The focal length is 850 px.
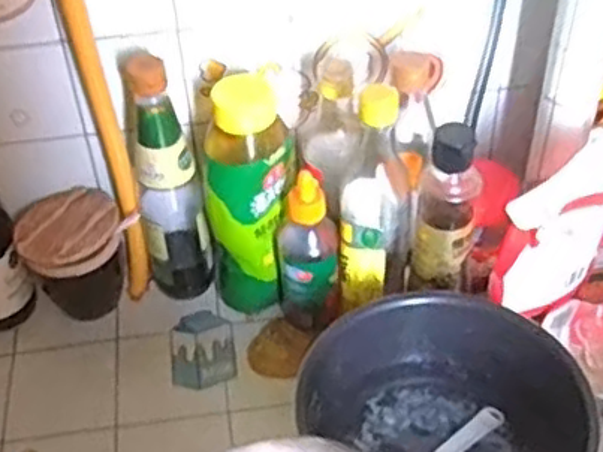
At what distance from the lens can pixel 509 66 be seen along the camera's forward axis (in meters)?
0.810

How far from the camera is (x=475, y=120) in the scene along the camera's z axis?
2.680 ft

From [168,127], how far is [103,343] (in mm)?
229

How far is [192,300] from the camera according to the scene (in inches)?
33.23

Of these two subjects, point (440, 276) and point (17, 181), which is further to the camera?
point (17, 181)

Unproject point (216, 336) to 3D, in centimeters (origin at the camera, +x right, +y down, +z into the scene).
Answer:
(-8.2, 10.5, 81.3)

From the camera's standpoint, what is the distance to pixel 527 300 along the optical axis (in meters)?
0.769

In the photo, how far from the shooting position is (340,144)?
0.754 metres

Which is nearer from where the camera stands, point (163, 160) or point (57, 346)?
point (163, 160)

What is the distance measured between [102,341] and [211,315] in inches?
4.24

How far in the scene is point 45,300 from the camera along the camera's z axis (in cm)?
83.9

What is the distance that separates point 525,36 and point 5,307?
55.6 cm

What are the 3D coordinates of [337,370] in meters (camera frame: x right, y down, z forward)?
(0.030, 0.120, 0.711)

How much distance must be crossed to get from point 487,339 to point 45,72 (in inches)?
17.62

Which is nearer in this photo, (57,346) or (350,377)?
(350,377)

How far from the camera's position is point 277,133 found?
0.723 metres

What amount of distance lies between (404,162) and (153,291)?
0.291 meters

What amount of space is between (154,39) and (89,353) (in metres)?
0.301

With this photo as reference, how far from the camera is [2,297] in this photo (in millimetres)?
791

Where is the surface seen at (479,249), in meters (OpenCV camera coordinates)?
(0.163, 0.021, 0.788)

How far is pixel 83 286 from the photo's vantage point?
0.837 metres
